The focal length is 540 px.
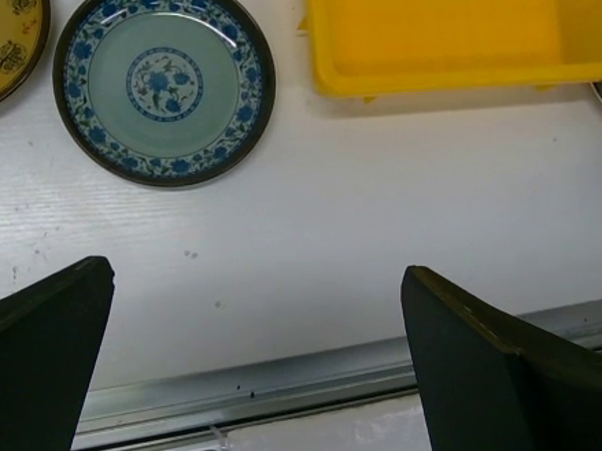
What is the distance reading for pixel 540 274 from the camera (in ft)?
1.459

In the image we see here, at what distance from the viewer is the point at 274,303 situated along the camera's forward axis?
394 mm

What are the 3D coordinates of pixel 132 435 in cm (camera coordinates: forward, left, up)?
(37.8, 12.0, -14.8)

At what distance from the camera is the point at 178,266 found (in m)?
0.379

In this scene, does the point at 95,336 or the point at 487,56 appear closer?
the point at 95,336

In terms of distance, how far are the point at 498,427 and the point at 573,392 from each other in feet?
0.082

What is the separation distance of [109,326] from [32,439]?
0.278 metres

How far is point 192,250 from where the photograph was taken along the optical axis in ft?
1.250

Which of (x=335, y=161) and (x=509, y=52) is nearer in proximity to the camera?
(x=335, y=161)

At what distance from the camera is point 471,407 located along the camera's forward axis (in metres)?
0.099

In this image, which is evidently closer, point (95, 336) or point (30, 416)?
point (30, 416)

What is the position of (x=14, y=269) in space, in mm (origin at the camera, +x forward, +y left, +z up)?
(354, 194, -30)

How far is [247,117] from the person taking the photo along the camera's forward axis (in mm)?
384

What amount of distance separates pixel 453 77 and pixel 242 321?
22.4 cm

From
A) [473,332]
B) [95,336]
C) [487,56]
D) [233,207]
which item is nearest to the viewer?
[473,332]

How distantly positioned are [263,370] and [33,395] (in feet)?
0.989

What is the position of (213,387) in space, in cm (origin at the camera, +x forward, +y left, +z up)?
(38.8, 6.4, -11.7)

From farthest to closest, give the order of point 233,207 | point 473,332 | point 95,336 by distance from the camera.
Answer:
point 233,207, point 95,336, point 473,332

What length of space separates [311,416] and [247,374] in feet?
0.180

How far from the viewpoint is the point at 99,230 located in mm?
367

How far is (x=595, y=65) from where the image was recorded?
39.1 centimetres

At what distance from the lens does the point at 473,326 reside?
0.322 feet

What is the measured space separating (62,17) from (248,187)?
0.580 feet
